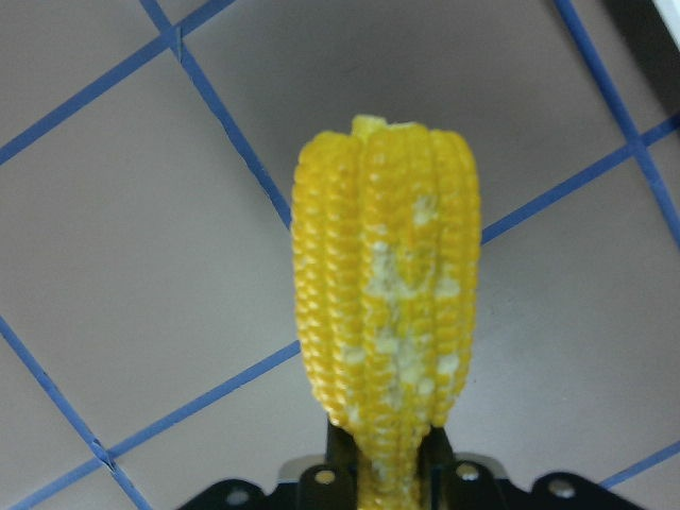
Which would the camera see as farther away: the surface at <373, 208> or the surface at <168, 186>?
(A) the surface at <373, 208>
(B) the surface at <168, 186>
B
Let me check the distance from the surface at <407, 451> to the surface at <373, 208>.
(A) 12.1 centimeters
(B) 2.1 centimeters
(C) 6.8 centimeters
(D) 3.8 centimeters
C
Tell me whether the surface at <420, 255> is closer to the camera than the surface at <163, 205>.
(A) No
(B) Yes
B
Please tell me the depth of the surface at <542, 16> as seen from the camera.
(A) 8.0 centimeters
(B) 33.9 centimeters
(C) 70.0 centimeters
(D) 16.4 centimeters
B
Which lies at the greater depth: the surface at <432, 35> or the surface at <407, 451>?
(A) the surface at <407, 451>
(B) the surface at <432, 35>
B
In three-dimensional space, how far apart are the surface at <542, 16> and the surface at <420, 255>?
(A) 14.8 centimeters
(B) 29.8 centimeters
B
